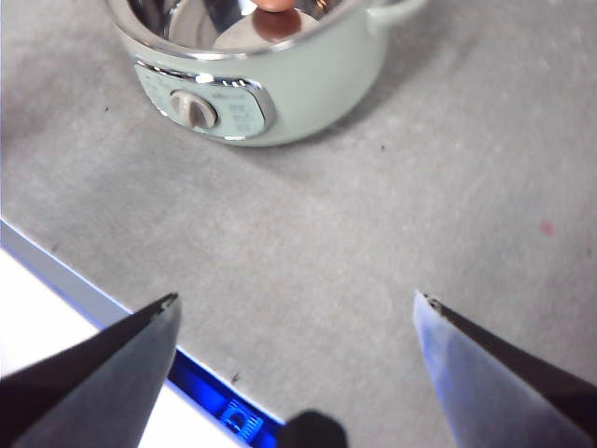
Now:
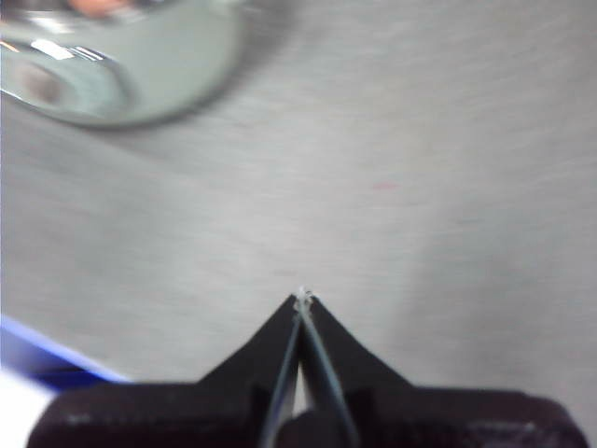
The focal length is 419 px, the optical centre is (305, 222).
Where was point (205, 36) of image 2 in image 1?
[354, 58]
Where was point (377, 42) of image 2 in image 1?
[546, 51]
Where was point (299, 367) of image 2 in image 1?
on the gripper
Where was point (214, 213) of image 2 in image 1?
[345, 243]
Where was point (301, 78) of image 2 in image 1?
[451, 95]
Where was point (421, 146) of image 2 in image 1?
[595, 181]
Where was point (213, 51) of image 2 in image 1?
[359, 72]
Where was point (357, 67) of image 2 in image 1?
[520, 82]
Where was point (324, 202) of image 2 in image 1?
[468, 241]
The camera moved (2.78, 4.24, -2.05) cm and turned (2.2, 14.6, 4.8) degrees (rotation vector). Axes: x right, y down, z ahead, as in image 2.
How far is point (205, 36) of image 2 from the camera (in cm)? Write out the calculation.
In image 1: (354, 58)
Lens distortion: small
Corrected for the turn = (354, 58) rotated by (-2.2, -14.6, -4.8) degrees = (234, 76)
Disparity in y = 76 − 36 = 40 px
Pixels from centre = 76 − 222 = -146 px
Depth = (focal length × move down − pixels from centre × move ahead) ÷ disparity = (419 × 4.24 − (-146) × (-2.05)) ÷ 40 = (1776.56 − 299.3) ÷ 40 = 1477.26 ÷ 40 = 36.9 cm
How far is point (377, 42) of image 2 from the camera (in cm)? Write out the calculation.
In image 1: (546, 51)
Lens distortion: small
Corrected for the turn = (546, 51) rotated by (-2.2, -14.6, -4.8) degrees = (405, 72)
Disparity in y = 72 − 42 = 30 px
Pixels from centre = 72 − 222 = -150 px
Depth = (focal length × move down − pixels from centre × move ahead) ÷ disparity = (419 × 4.24 − (-150) × (-2.05)) ÷ 30 = (1776.56 − 307.5) ÷ 30 = 1469.06 ÷ 30 = 49.0 cm
